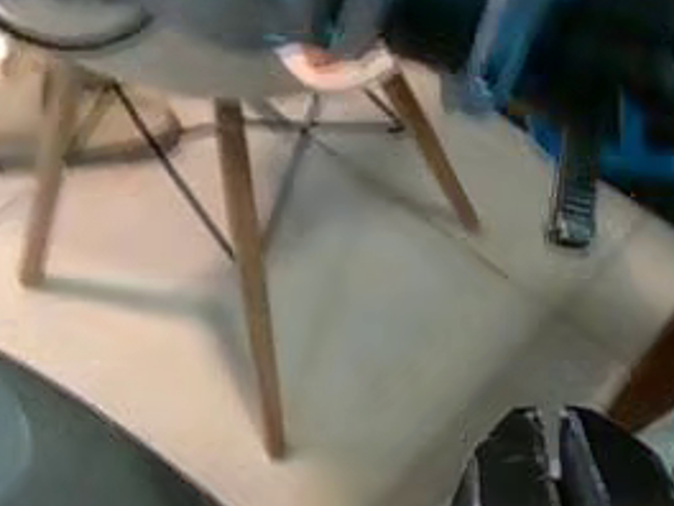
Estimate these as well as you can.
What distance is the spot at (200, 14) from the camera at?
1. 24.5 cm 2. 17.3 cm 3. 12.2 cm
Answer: 1
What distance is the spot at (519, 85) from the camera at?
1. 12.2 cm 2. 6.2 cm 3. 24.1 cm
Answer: 3
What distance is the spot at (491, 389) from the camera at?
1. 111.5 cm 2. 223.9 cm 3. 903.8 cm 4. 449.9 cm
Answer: 1
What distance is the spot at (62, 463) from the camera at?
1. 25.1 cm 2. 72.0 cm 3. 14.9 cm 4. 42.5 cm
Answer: 4
